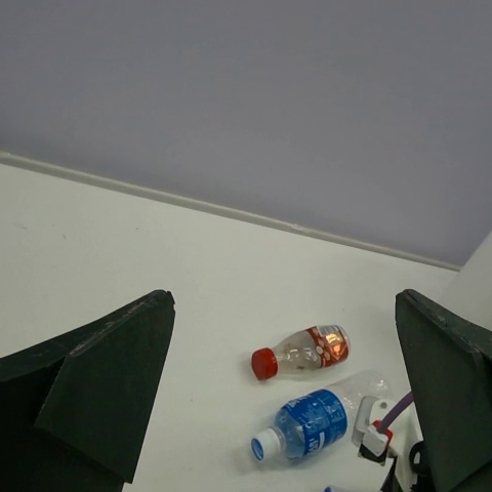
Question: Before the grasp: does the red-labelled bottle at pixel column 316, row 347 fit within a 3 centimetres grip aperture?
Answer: No

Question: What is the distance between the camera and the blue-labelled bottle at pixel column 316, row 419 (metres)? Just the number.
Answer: 0.459

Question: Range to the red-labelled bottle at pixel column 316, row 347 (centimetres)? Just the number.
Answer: 56.2

